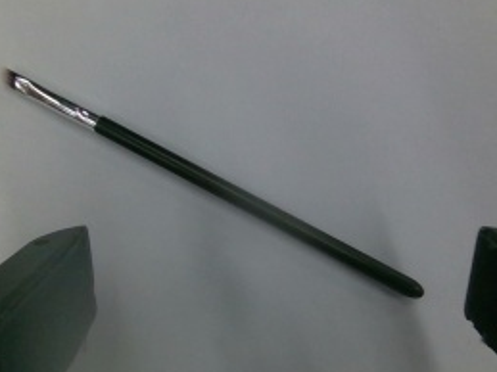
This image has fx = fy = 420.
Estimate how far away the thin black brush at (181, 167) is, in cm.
13.6
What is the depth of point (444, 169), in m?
0.14
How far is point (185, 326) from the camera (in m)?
0.13
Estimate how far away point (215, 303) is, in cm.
13.3
